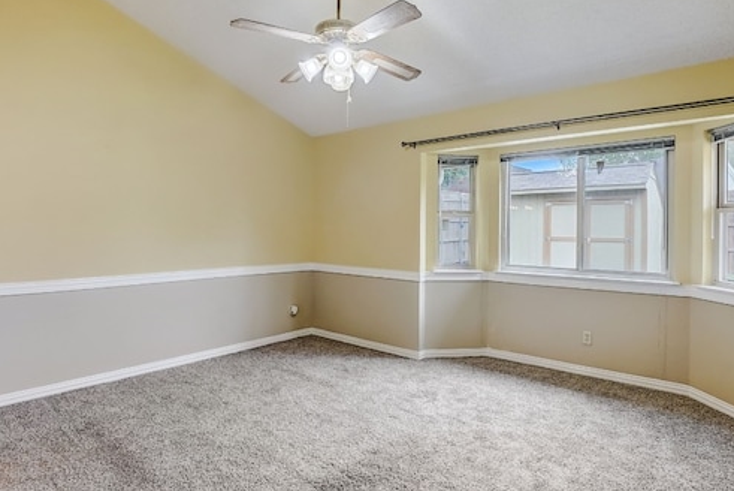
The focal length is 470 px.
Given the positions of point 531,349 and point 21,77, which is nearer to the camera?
point 21,77

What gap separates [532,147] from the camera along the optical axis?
4.26 meters

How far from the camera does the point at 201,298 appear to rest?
4.49 m

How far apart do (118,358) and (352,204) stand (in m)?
2.61

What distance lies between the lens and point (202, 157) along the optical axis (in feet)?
14.5

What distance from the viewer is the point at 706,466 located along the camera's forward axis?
2.48 metres

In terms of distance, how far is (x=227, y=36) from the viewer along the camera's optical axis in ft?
12.7

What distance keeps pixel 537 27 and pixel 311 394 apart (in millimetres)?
3063

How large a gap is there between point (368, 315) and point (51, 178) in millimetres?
3049

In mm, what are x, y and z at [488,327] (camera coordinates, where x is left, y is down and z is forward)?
(-1199, 801, 4593)

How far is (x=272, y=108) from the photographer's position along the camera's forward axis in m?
4.94

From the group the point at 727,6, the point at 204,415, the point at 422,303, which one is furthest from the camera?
the point at 422,303

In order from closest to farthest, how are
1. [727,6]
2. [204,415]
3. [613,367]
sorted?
[727,6] → [204,415] → [613,367]

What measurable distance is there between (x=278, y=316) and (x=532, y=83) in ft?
11.3

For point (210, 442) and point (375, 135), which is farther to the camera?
point (375, 135)

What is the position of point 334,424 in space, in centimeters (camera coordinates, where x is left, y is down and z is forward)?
(21, 115, 306)

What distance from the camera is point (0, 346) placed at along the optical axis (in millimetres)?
3403

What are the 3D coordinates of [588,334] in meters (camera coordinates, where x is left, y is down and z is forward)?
(-1.90, 0.76, 3.97)

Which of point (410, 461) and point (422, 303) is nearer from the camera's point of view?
point (410, 461)

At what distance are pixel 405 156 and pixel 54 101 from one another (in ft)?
9.67

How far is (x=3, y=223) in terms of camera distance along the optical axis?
132 inches

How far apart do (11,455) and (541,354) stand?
12.8 feet

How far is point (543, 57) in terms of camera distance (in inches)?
131
